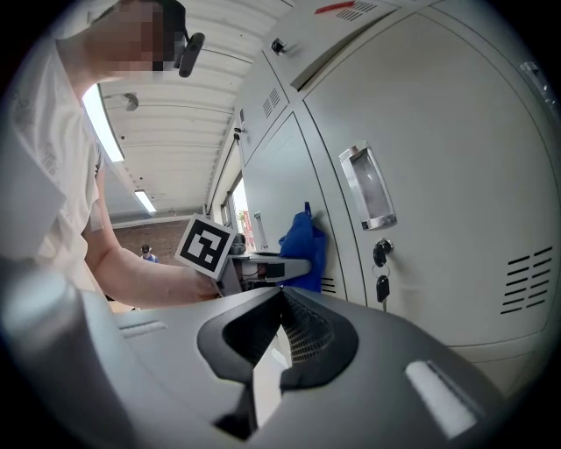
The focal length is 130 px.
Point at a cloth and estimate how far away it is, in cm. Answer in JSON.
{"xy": [301, 245], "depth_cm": 19.6}
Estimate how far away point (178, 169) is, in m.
2.132
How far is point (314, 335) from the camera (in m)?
0.065
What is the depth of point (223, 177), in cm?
256.7
